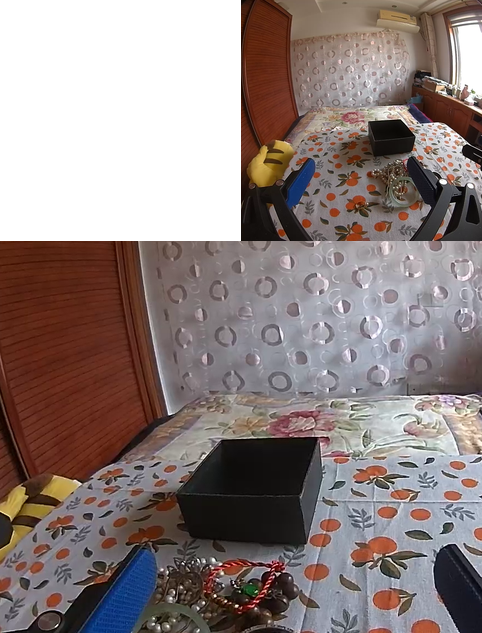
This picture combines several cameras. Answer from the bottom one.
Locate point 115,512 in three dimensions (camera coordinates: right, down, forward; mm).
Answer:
(-173, 99, 434)

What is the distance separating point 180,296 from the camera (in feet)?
7.368

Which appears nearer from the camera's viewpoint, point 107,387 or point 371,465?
point 371,465

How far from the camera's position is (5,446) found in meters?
0.842

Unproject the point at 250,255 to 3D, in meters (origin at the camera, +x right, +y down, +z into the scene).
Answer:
(0.024, -1.176, 1.995)

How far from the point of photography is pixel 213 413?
4.896 ft

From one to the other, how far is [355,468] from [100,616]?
0.389 m

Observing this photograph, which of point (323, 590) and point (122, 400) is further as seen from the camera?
point (122, 400)

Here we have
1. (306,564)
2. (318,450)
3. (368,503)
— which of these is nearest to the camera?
(306,564)

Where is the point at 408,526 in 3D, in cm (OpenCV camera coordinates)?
(16.1, 8.8, 29.5)

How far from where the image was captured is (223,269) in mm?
2085

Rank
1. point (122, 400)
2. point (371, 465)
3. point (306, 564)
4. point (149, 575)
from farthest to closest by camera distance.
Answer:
point (122, 400) → point (371, 465) → point (306, 564) → point (149, 575)

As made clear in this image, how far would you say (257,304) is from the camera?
2115 millimetres

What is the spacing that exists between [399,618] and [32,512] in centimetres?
70.3

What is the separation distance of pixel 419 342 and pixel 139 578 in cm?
220.9

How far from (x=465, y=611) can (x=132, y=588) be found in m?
0.097

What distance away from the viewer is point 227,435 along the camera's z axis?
4.333ft

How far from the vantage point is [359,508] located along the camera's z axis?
13.43 inches

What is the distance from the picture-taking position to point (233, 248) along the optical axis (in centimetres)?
200.6

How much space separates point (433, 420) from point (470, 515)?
0.977 metres

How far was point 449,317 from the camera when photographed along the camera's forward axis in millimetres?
1735

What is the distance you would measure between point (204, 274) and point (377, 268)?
1.125m
